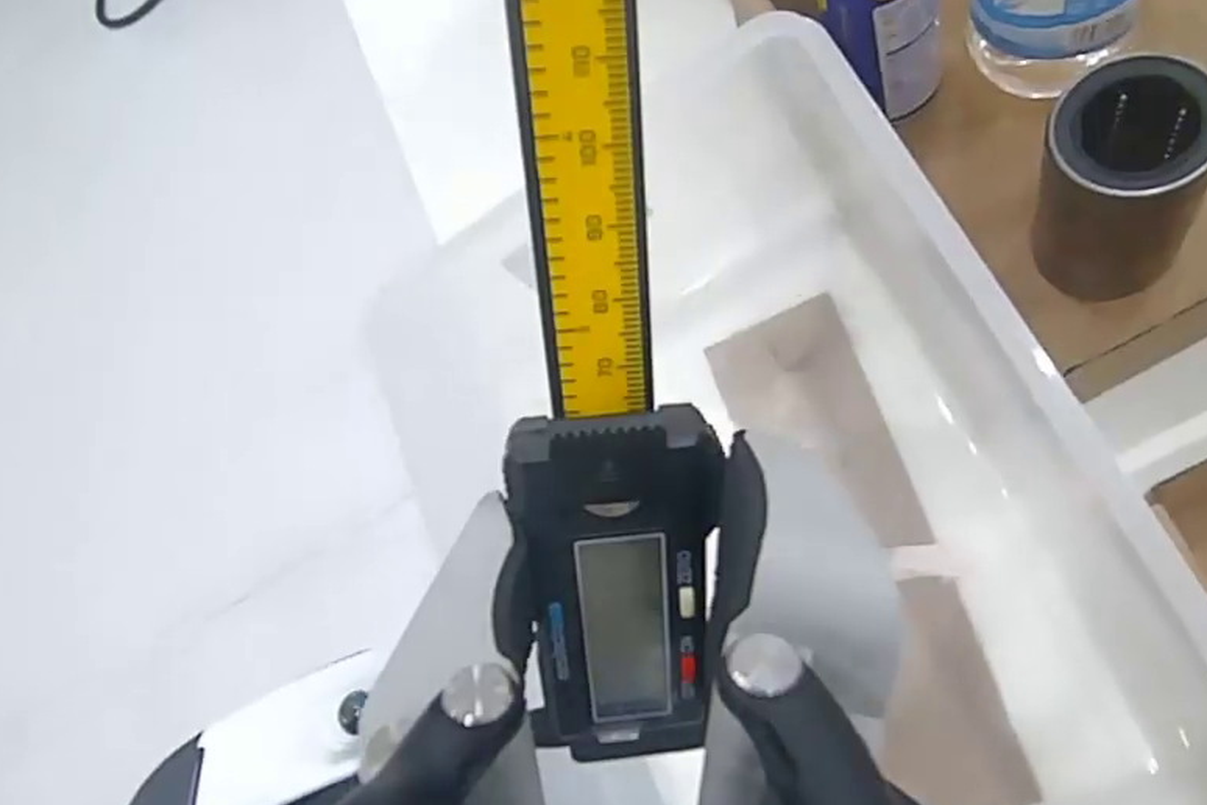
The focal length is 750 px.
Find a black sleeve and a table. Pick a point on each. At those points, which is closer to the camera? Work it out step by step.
Black sleeve: pixel (1126, 180), depth ≈ 21.6 cm
Table: pixel (94, 270), depth ≈ 176.7 cm
Compare the depths: 21.6 < 176.7
Closer: black sleeve
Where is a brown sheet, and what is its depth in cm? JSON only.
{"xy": [828, 393], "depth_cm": 31.2}
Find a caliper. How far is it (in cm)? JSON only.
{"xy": [580, 31], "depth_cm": 9.2}
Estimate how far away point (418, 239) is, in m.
1.396
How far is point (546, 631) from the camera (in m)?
0.124
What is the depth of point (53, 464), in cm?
168.4
